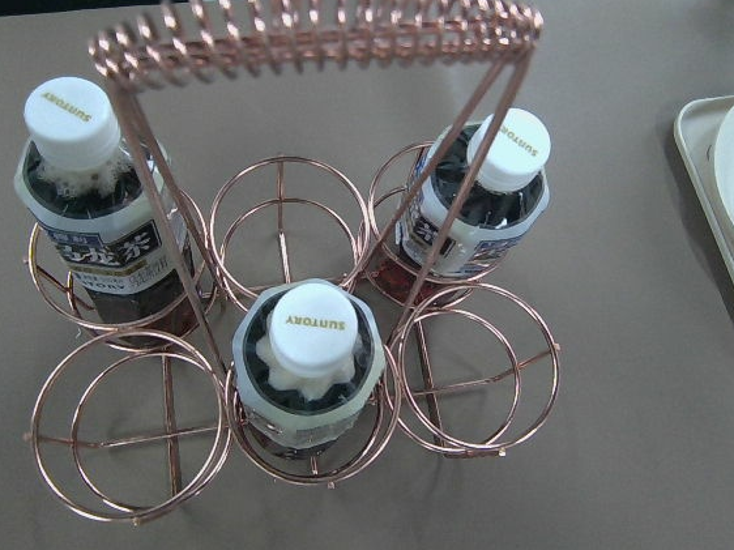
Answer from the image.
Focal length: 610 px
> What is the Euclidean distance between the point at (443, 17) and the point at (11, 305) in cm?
Straight line: 38.3 centimeters.
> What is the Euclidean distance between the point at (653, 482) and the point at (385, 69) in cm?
Straight line: 37.3 centimeters.
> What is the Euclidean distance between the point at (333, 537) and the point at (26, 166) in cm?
Straight line: 27.9 centimeters.
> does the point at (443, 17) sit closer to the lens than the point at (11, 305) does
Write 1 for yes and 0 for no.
1
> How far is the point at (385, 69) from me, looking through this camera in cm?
50.2 centimeters.
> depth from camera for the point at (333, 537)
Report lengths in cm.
The point at (333, 537) sits about 38.7 centimeters away.
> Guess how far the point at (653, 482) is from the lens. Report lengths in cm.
About 42.5 centimeters.
